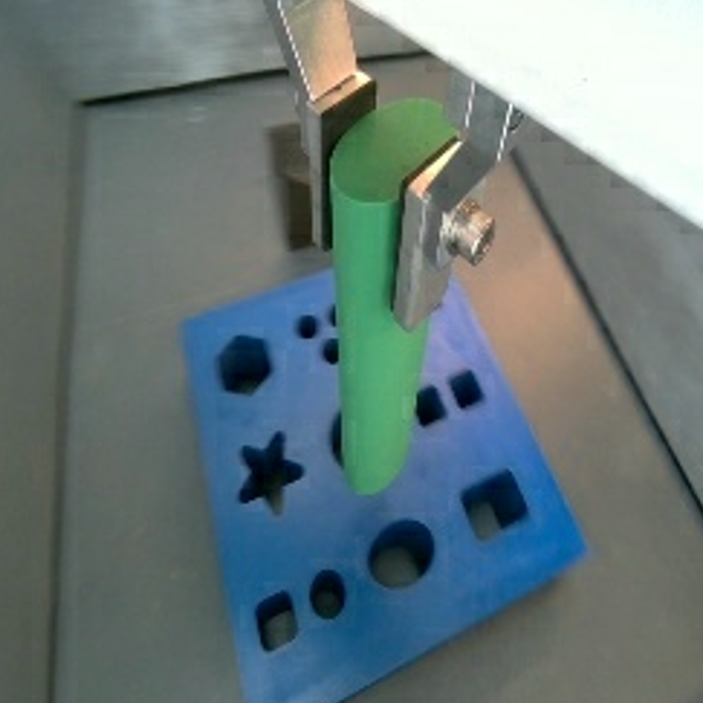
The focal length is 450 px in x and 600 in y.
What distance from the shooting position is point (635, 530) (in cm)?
36.1

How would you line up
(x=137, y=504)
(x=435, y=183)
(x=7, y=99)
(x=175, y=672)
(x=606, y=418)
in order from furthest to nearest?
(x=7, y=99) > (x=606, y=418) > (x=137, y=504) > (x=175, y=672) > (x=435, y=183)

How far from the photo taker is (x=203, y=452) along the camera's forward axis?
1.024 feet

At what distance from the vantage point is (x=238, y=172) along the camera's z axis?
50.5 cm

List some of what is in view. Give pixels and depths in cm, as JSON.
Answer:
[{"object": "board", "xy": [224, 415], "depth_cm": 32.5}]

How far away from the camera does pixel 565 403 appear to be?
406 millimetres

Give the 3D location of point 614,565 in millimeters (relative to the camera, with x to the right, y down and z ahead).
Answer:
(203, 124, 347)

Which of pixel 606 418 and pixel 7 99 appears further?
pixel 7 99

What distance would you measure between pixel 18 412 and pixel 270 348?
0.19 m

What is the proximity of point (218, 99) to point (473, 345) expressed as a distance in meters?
0.40

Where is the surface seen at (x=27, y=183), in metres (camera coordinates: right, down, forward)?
(-0.306, -0.119, 0.422)

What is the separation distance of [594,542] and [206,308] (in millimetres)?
363

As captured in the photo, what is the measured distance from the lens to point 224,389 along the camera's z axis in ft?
1.17

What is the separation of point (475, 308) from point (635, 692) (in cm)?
25.8

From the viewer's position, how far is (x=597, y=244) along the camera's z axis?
460mm

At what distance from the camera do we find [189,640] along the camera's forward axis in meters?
0.31

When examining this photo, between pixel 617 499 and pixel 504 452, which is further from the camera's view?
pixel 617 499

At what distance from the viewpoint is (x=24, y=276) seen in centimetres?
38.3
